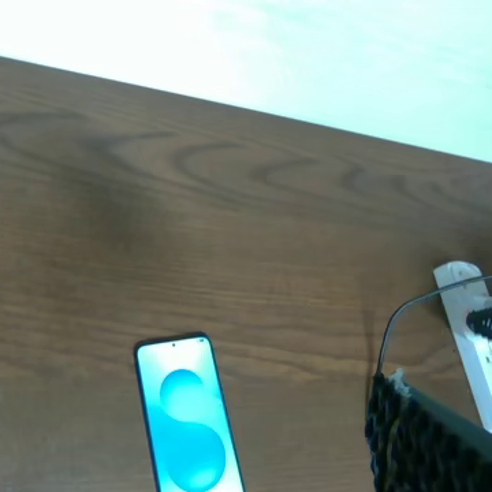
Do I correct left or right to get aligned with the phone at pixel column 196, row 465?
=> right
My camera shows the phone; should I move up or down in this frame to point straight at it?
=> down
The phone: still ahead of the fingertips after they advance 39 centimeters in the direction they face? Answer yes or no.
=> No
